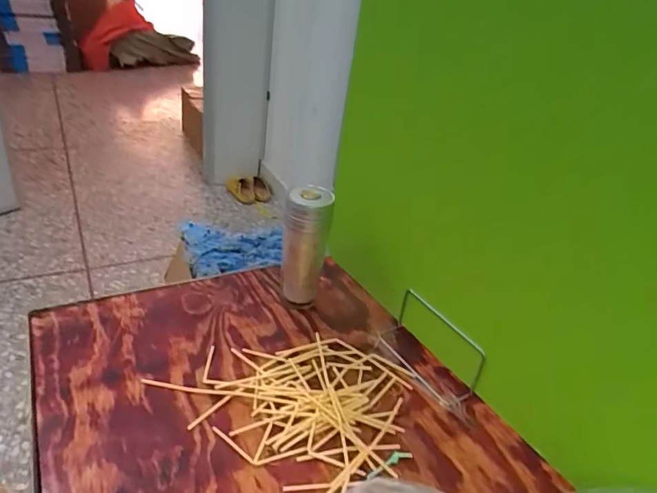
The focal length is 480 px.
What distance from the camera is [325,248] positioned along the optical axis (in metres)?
0.685

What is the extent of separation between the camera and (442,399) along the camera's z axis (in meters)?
0.640

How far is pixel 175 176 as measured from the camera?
2.375 metres

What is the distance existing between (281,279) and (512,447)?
40.4 cm

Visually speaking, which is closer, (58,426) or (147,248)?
(58,426)

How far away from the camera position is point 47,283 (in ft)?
5.477

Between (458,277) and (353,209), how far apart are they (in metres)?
0.205

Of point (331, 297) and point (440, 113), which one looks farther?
point (331, 297)

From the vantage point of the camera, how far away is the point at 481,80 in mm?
353

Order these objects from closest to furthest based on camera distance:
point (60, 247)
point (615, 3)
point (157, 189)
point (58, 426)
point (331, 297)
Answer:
1. point (615, 3)
2. point (58, 426)
3. point (331, 297)
4. point (60, 247)
5. point (157, 189)

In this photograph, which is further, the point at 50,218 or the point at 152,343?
the point at 50,218

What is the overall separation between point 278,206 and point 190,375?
1.645 m

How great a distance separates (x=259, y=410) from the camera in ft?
1.891

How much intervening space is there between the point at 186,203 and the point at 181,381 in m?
1.747

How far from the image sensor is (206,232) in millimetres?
1206

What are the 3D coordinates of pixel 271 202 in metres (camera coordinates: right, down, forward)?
(-0.266, -0.203, 2.232)

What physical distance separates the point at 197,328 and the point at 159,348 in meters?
0.061

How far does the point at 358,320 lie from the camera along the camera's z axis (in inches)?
29.39

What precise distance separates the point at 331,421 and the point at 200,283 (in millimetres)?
331

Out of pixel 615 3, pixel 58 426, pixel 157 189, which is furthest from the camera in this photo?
pixel 157 189

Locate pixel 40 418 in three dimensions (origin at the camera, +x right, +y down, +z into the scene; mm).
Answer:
(-330, 197, 537)

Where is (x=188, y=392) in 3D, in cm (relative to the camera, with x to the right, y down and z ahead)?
(-17.3, 18.2, 59.2)

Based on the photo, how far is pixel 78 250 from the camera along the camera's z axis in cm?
185.4
